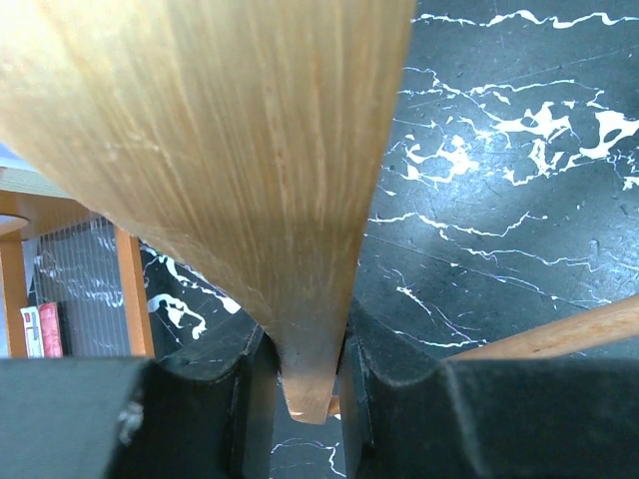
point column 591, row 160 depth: 0.222 metres.
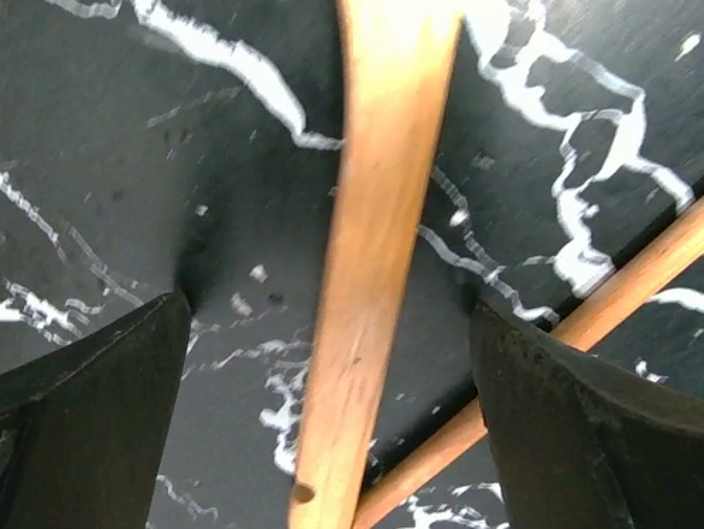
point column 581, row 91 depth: 0.123 metres.
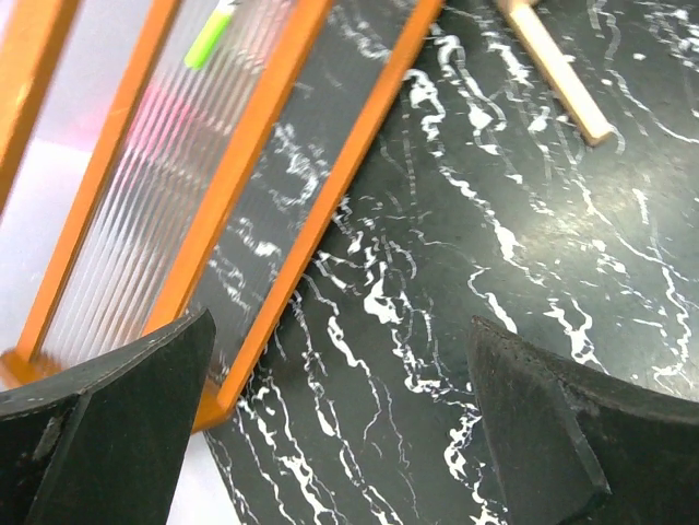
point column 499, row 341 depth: 0.114 metres.
